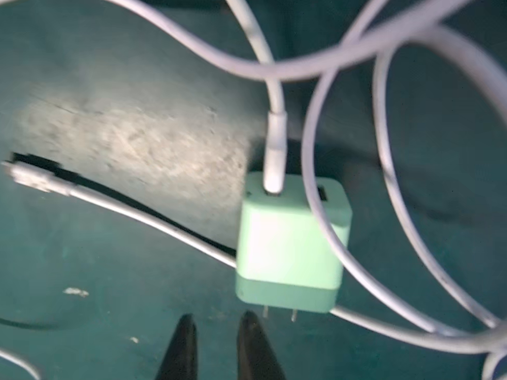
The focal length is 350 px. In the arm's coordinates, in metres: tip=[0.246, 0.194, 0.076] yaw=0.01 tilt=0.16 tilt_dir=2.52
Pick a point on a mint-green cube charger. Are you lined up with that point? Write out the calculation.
Mint-green cube charger: pixel (288, 266)
Spot straight below the gripper: (232, 203)
Offset right in the image ≈ 0.024 m
Offset up in the image ≈ -0.009 m
Image right, in the arm's axes = (cos(yaw), sin(yaw)) = (cos(0.01), sin(0.01)) = (1.000, 0.010)
Image up, in the arm's axes = (-sin(yaw), cos(yaw)) = (-0.010, 1.000)
Move = offset right × image right + offset up × image up = 0.024 × (1.000, 0.010) + (-0.009) × (-0.010, 1.000) = (0.024, -0.009) m
Goal = tip + move = (0.246, 0.194) + (0.024, -0.009) = (0.270, 0.185) m
Length of the move = √(0.024² + (-0.009)²) = 0.026 m
Lined up (within 0.02 m)? 0.026 ≥ 0.02, so no
